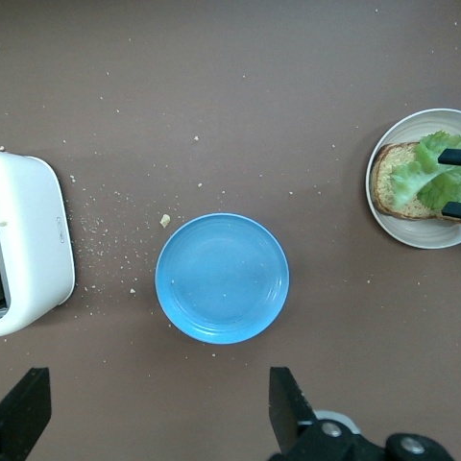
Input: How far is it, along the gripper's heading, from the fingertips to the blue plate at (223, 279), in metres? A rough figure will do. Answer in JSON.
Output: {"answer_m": 0.40}
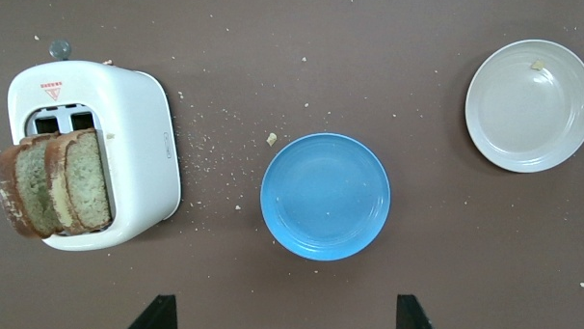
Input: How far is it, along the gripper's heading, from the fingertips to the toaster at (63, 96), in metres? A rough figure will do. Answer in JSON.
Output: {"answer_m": 0.26}
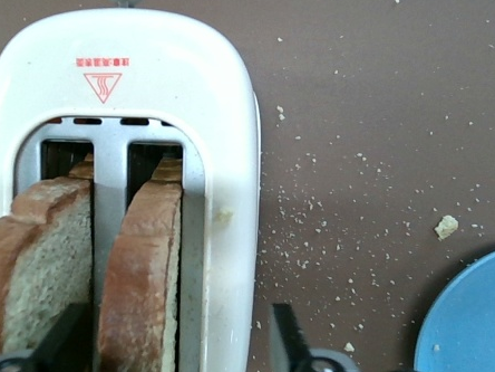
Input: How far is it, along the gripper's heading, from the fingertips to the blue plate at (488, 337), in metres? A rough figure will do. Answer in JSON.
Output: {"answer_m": 0.16}
